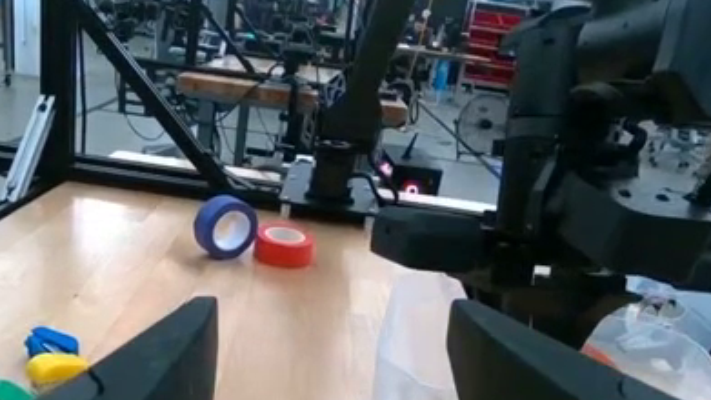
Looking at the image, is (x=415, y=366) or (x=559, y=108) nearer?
(x=559, y=108)

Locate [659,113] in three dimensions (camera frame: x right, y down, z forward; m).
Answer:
(0.132, -0.037, 0.277)

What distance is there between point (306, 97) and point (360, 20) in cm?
103.5

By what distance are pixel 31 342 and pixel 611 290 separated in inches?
14.19

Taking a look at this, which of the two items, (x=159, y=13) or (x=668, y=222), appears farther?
(x=159, y=13)

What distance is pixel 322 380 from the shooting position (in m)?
0.42

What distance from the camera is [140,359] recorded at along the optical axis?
0.07 meters

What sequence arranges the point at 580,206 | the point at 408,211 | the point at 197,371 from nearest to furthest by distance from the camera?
the point at 197,371
the point at 580,206
the point at 408,211

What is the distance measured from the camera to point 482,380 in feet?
0.30

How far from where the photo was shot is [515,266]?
31.4 centimetres

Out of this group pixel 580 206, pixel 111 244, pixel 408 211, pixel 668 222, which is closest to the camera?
pixel 668 222

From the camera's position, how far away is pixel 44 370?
1.104ft

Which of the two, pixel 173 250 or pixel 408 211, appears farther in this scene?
pixel 173 250

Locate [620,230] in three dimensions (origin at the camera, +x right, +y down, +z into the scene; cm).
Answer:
(11.5, 1.4, 27.2)

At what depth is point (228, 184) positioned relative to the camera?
75.5 centimetres

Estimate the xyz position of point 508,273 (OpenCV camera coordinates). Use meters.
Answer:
(0.078, 0.038, 0.314)

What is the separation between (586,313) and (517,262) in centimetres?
5.2

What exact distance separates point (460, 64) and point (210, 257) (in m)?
4.03

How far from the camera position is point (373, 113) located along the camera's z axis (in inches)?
27.81

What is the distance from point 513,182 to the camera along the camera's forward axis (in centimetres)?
33.4

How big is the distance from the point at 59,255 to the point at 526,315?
1.394 ft

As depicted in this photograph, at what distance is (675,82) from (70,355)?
35.5cm

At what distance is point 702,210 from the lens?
0.932 feet
